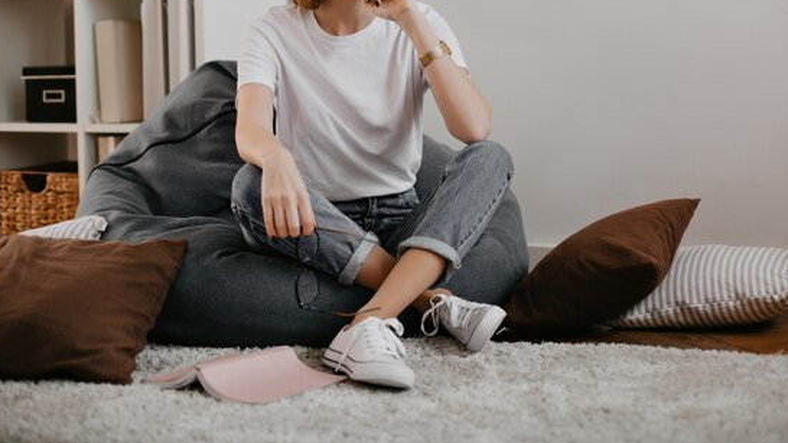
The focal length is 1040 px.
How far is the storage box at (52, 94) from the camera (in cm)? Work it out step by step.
Opposite edges: (48, 65), (48, 122)
Real size ≈ 18.2 cm
Size in pixels = 122 - 65 = 57 px
Distance from the camera = focal length · real size / size in pixels = 1040 · 18.2 / 57 = 332.1 cm
